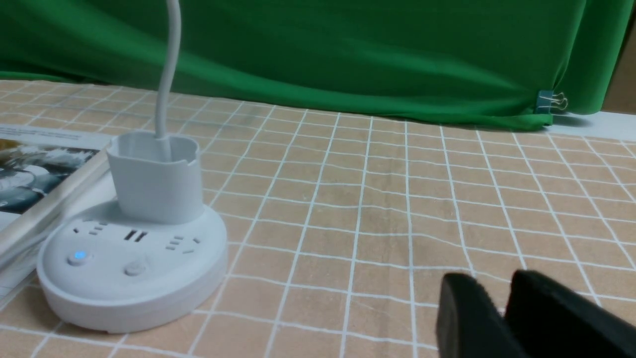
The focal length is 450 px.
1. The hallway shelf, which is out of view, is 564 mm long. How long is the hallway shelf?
564 mm
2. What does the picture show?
A round white device with buttons and a white stem sits on a tan checked tablecloth, with a green cloth behind it and dark gripper fingers at the lower right.
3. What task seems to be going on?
Unclear; no object is being held
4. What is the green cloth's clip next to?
The green cloth's lower right edge
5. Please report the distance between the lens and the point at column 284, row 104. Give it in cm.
66.0
